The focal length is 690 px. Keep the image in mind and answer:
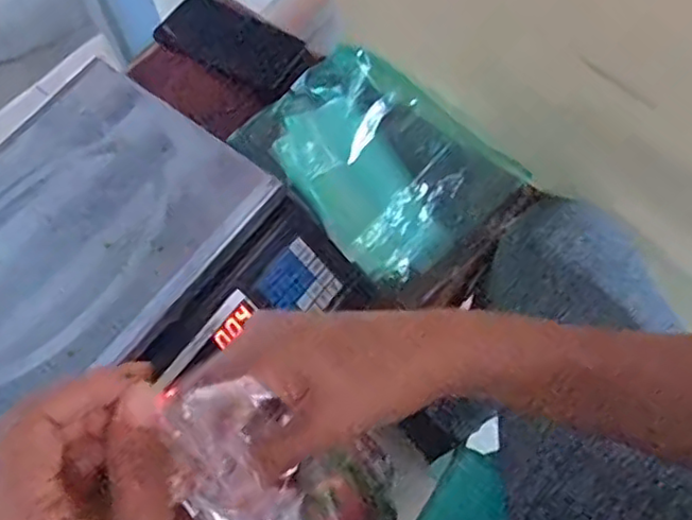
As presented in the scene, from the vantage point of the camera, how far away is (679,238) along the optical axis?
0.58m

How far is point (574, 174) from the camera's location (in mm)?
610

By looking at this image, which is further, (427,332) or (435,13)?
(435,13)

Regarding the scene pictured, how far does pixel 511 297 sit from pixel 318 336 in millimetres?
344

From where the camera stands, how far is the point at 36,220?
55.4 cm

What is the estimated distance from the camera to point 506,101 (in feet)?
1.94

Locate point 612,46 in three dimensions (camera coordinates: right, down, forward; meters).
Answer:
(0.177, -0.142, 0.467)

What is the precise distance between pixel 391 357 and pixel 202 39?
0.59 metres

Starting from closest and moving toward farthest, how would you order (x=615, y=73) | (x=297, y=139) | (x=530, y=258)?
(x=615, y=73)
(x=530, y=258)
(x=297, y=139)

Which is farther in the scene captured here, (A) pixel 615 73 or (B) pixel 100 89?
(B) pixel 100 89

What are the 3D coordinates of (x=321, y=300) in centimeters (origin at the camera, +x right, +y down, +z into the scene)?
(-2.2, 3.5, 59.8)

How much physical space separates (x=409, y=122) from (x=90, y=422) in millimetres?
449

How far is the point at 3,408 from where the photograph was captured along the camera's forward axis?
0.50m

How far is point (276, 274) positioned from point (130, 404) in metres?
0.33

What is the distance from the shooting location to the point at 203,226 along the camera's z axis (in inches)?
21.48

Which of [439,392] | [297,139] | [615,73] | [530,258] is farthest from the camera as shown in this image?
[297,139]

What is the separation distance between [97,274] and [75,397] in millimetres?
312

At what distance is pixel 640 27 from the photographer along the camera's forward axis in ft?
1.46

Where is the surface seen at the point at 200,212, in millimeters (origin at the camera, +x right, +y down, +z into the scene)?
(-117, -38, 550)

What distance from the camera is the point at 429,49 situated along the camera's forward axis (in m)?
0.60

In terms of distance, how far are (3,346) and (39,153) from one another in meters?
0.17

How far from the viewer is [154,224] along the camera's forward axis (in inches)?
21.68

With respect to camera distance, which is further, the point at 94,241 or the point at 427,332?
the point at 94,241
